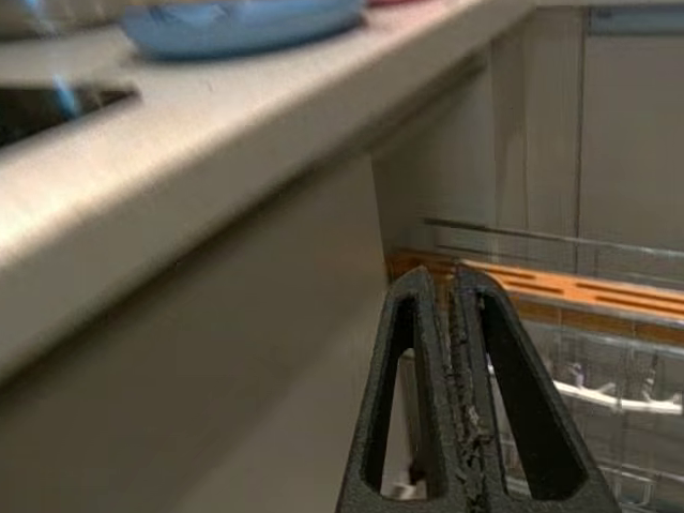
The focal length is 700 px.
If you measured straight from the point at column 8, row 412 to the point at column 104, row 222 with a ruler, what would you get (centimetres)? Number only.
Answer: 8.9
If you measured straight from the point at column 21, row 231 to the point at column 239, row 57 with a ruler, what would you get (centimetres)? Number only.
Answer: 26.5
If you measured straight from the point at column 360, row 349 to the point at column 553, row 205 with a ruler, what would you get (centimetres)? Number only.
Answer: 41.1
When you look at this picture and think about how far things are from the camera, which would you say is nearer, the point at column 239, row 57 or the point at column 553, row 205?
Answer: point at column 239, row 57
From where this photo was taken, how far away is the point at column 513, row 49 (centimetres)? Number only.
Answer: 76.1
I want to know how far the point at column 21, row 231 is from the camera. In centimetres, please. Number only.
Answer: 26.6
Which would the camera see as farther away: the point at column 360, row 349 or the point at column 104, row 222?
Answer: point at column 360, row 349
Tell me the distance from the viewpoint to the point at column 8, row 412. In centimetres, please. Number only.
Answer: 28.9
